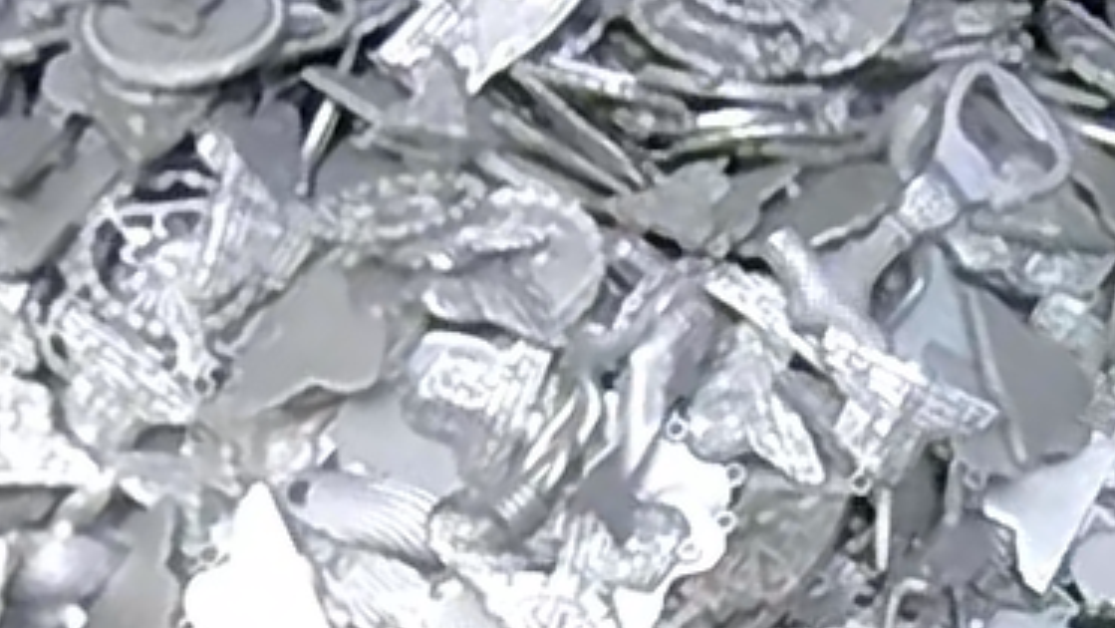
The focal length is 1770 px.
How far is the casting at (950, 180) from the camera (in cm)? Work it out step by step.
Opposite edges: (793, 319), (1037, 97)
Actual size ≈ 6.4 cm
Size in pixels = √((1037 − 793)² + (319 − 97)²) = 330 px
Distance = focal length × actual size ÷ size in pixels = 1770 × 6.4 ÷ 330 = 34.3 cm
